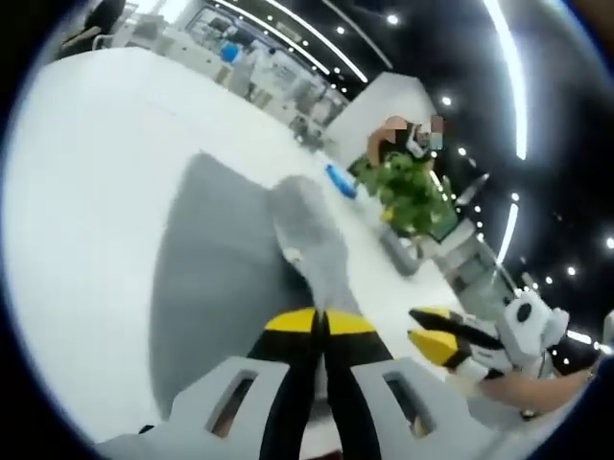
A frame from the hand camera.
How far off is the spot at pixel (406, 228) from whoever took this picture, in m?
Estimated at 0.603 m.
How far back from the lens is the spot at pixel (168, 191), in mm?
Its depth is about 201 mm.
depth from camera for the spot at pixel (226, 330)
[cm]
Looks like 14.9 cm.
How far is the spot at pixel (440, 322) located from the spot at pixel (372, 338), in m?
About 0.142 m apart.
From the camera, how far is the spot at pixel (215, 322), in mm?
I'd estimate 147 mm.
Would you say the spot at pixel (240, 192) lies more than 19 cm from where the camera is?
yes
